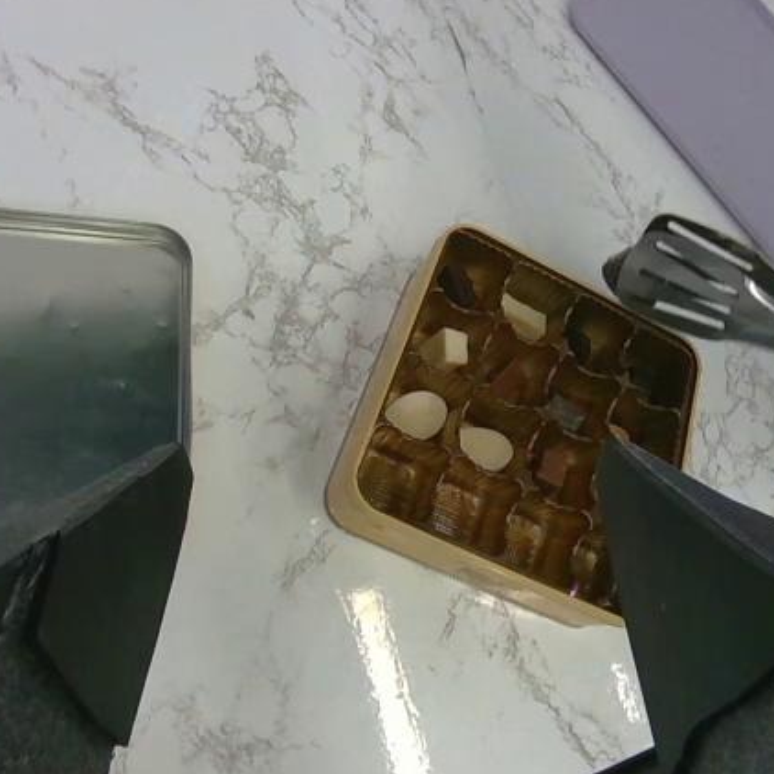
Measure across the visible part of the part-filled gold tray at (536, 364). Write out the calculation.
Actual size ≈ 18.6 cm
Edge pixels: (462, 578), (584, 287)
Size in the image = √((584 - 462)² + (578 - 287)²) = 316 px
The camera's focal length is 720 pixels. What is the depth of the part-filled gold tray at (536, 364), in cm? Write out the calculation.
Distance = focal length · actual size / size in the image = 720 · 18.6 / 316 = 42.4 cm
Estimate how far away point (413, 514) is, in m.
0.386
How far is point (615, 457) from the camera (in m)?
0.138
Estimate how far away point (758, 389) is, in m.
0.525
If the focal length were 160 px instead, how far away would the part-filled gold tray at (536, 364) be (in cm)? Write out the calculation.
Distance = focal length · actual size / size in the image = 160 · 18.6 / 316 = 9.4 cm
